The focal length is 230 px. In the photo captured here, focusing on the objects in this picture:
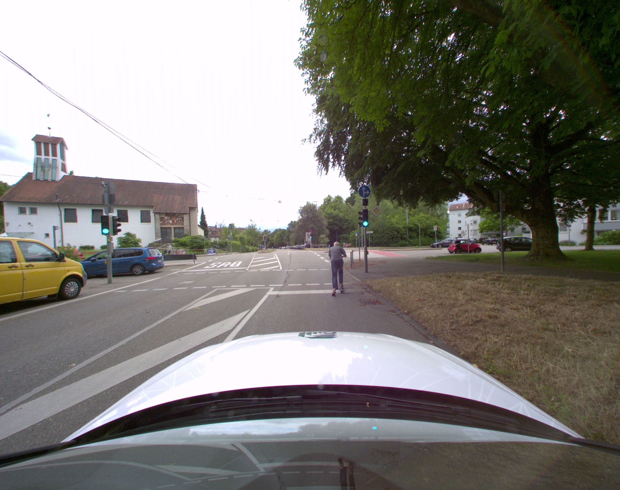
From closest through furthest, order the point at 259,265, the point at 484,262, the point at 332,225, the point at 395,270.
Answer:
the point at 395,270
the point at 484,262
the point at 259,265
the point at 332,225

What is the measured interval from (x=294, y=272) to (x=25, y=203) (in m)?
48.6

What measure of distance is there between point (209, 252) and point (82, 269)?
27.0m

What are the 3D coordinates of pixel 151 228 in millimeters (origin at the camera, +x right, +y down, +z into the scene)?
(-29377, -2776, 41886)

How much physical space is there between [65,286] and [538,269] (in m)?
16.5

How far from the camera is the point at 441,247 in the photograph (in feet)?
103

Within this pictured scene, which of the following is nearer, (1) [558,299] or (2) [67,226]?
(1) [558,299]

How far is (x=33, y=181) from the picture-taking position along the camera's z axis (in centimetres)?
3809

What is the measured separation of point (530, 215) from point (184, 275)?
1769cm

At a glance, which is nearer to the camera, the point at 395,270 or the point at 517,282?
the point at 517,282

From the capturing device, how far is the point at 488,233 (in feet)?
206

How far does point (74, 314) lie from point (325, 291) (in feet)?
21.1

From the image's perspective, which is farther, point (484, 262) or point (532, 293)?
point (484, 262)

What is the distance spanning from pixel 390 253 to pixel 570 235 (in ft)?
91.0

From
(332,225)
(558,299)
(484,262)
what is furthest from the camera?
(332,225)

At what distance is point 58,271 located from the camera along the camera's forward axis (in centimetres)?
699

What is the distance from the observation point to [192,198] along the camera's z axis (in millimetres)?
46058

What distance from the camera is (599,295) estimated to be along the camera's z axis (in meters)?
4.18

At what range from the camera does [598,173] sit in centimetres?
1112

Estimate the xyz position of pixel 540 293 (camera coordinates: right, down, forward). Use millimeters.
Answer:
(4717, 1030, 4832)

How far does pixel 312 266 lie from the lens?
49.3 ft

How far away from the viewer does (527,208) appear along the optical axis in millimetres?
12778

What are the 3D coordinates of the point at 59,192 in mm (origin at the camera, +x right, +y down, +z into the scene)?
(-41527, -8208, 37765)
